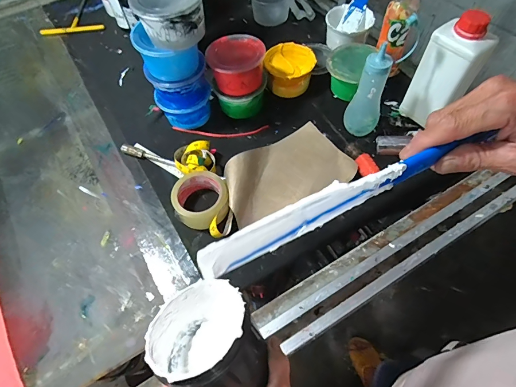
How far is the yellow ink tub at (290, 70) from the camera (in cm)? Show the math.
Opposite edges: (289, 42), (289, 98)
Actual span ≈ 13.0 cm
Span in the image = 98 - 42 = 56 px
Focal length ≈ 320 px
Depth = focal length * actual span / span in the image = 320 * 13.0 / 56 = 74.3 cm
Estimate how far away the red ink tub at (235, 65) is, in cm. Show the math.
Opposite edges: (235, 34), (235, 97)
Actual span ≈ 12.8 cm
Span in the image = 97 - 34 = 63 px
Depth = focal length * actual span / span in the image = 320 * 12.8 / 63 = 65.0 cm
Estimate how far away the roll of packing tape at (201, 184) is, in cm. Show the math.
Opposite edges: (199, 171), (199, 230)
Actual span ≈ 10.6 cm
Span in the image = 230 - 171 = 59 px
Depth = focal length * actual span / span in the image = 320 * 10.6 / 59 = 57.5 cm
